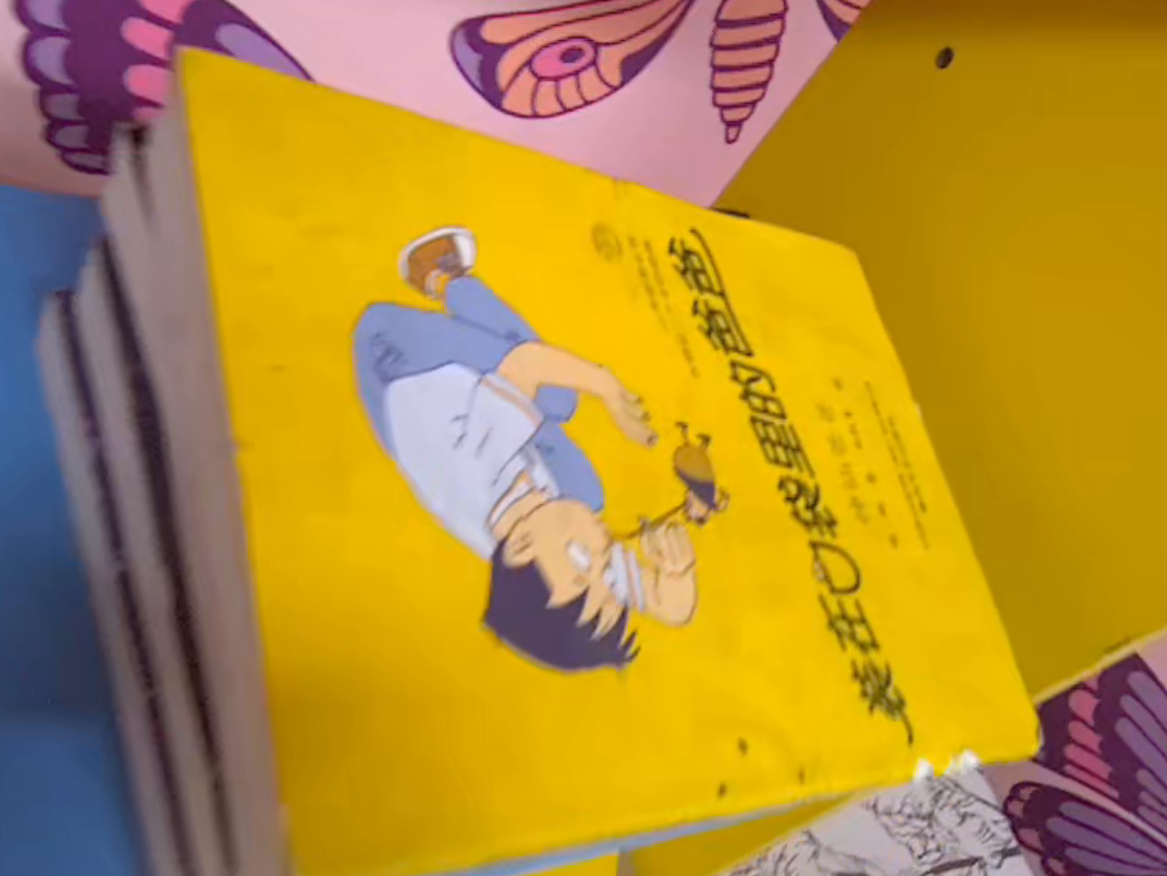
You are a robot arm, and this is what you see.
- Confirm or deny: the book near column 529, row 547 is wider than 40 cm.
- No.
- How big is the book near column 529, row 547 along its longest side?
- 22.4 cm.
